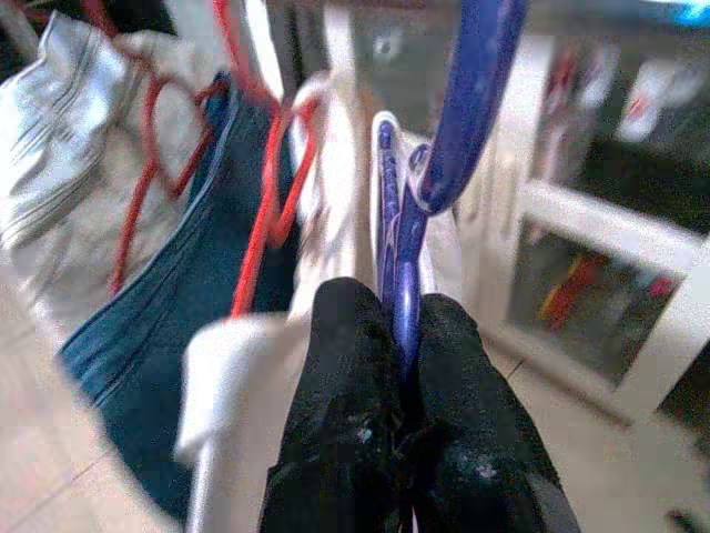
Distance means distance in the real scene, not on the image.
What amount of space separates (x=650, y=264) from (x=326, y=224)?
676 millimetres

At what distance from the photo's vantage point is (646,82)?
613mm

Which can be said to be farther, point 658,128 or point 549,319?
point 549,319

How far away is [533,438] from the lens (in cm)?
6.1

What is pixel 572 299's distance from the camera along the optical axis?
84.4 centimetres

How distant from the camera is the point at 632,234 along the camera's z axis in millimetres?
681

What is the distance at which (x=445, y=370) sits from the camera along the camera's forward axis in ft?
0.229

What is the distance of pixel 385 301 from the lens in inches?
3.49

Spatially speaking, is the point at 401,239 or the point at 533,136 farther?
the point at 533,136

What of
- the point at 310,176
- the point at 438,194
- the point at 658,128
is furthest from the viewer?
the point at 658,128

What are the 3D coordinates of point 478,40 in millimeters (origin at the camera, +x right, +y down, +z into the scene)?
(15, -27, 54)

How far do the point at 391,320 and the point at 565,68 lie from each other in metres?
0.686

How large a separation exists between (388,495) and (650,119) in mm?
729

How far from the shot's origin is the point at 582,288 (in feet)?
2.681

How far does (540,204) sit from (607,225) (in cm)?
10.7

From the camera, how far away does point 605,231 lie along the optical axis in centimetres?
71.1

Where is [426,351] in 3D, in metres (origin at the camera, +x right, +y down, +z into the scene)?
(0.012, 0.015, 0.075)
